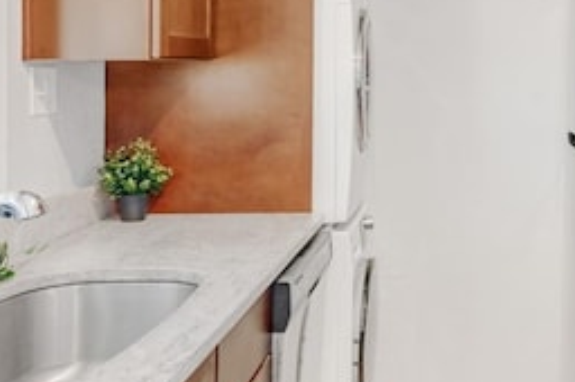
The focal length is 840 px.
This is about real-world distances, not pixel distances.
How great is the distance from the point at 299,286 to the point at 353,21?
858mm

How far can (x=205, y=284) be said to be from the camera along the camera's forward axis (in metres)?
1.73

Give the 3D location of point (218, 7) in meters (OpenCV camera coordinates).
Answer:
(-0.20, -0.55, 2.51)

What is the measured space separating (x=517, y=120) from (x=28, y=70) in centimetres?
174

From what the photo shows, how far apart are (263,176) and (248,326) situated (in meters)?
0.88

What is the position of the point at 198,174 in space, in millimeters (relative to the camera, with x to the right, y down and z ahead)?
(-256, -55, 2592)

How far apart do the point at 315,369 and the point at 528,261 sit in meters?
1.11

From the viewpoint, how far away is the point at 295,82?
8.22ft

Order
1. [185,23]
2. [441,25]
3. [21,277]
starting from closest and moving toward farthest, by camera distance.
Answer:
[21,277] < [185,23] < [441,25]

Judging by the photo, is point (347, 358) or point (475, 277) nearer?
point (347, 358)

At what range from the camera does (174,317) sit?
1.49m

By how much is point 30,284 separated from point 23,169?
46 cm

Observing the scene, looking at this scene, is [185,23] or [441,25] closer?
[185,23]

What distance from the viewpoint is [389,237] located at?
3.22 metres

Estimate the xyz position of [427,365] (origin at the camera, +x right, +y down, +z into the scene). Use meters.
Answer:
(0.55, 0.67, 3.26)

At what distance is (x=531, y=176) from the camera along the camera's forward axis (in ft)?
10.2

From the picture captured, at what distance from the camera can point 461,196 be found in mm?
3156

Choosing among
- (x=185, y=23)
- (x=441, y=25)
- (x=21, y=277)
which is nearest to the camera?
(x=21, y=277)

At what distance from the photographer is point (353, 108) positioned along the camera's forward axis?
8.21ft

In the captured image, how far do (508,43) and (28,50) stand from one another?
171 centimetres

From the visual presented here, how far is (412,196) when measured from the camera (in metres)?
3.19

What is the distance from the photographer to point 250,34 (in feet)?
8.24
